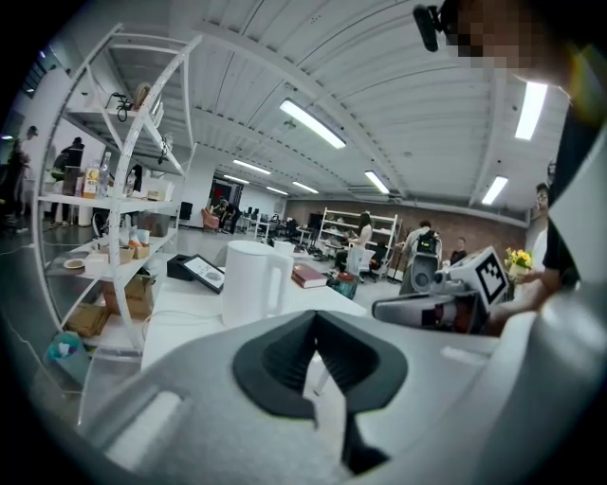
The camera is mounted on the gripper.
How far off is the spot at pixel 358,110 from whoever took this picture?
A: 3.0 metres
B: 0.8 metres
C: 1.6 metres
D: 5.6 metres

C: 1.6 metres

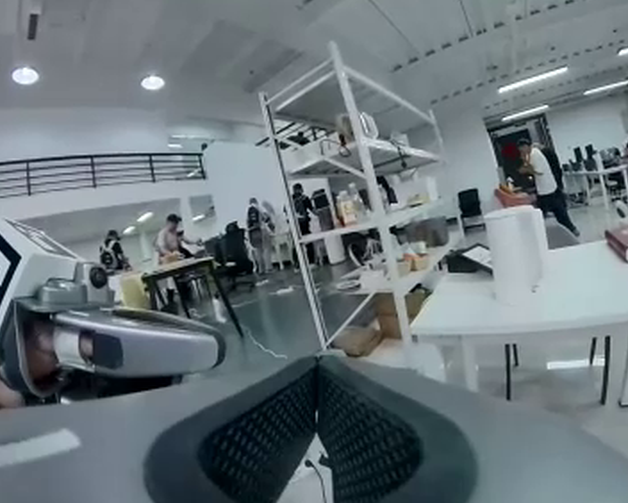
How far off is the spot at pixel 334,204 from whoever took this picture?
A: 5.6 metres
B: 2.4 metres
C: 1.6 metres
D: 3.6 metres

C: 1.6 metres

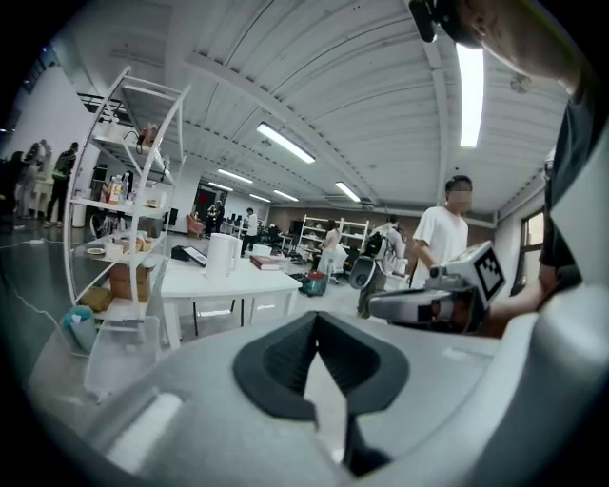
How far off is the spot at pixel 361,174 from whoever took this picture?
A: 3.3 metres
B: 5.6 metres

A: 3.3 metres

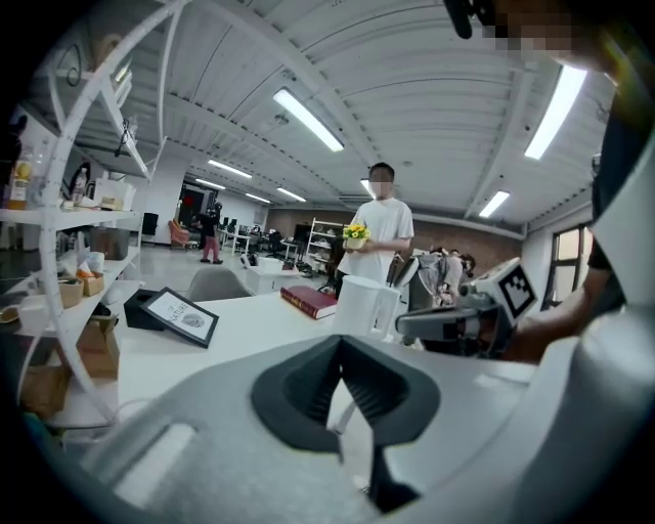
How far off is the spot at pixel 259,175 from whoever took this picture?
A: 0.7 metres
B: 1.3 metres
C: 4.4 metres
D: 2.4 metres

C: 4.4 metres

